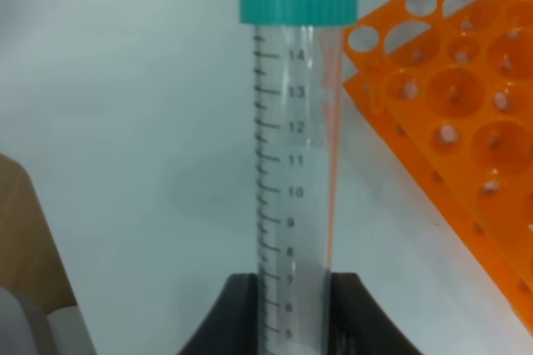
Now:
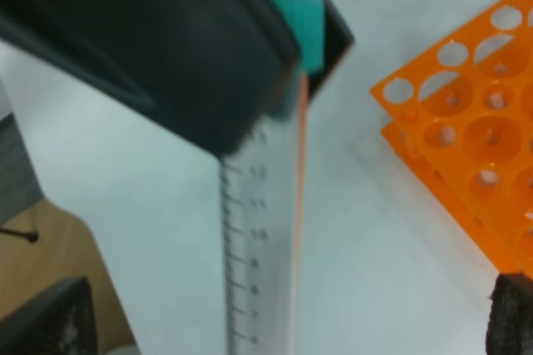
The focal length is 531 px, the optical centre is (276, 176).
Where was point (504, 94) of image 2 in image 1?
[471, 48]
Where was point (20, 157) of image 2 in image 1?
out of view
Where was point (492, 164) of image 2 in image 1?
[453, 118]
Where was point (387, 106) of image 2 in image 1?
[352, 55]
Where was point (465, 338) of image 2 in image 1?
[416, 295]
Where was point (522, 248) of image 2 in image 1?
[478, 203]
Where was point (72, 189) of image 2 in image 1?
[13, 133]
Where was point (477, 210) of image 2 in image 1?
[436, 164]
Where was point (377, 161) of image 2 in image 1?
[338, 116]
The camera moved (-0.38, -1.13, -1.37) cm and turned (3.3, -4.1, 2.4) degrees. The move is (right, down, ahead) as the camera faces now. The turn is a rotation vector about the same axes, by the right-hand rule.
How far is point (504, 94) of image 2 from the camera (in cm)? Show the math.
In image 1: (471, 48)
Lens distortion: small
Without the rotation = (471, 48) rotated by (-3.3, 4.1, -2.4) degrees = (507, 68)
Shift in y = 68 - 94 = -26 px
Pixels from centre = 68 - 176 = -108 px
Depth = (focal length * move down - pixels from centre * move ahead) / shift = (531 * (-1.13) - (-108) * (-1.37)) / (-26) = (-600.03 - 147.96) / (-26) = -747.99 / (-26) = 28.8 cm
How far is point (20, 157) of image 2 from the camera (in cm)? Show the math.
In image 1: out of view, so can't triangulate
Estimated depth ≈ 176.0 cm
